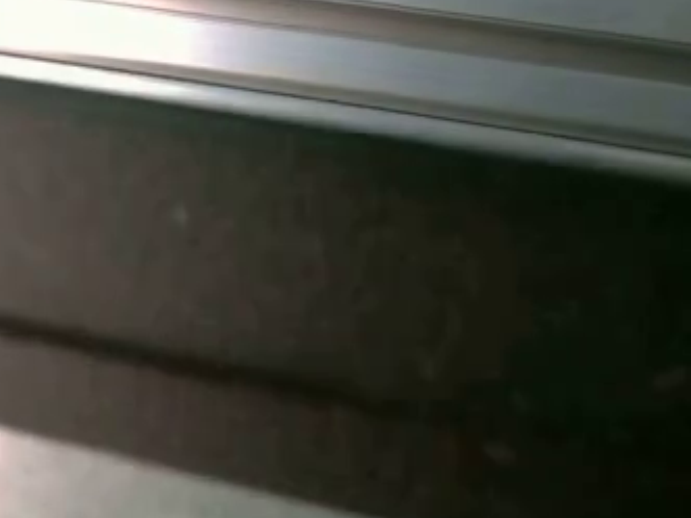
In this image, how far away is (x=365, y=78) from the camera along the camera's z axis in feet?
0.644

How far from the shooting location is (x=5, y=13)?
221mm

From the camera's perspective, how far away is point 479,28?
189 millimetres

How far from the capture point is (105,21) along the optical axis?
213mm

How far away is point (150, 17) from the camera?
210mm

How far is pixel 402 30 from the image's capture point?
194mm

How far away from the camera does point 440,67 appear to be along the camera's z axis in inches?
7.55

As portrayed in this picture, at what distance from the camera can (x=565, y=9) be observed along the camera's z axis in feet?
0.600
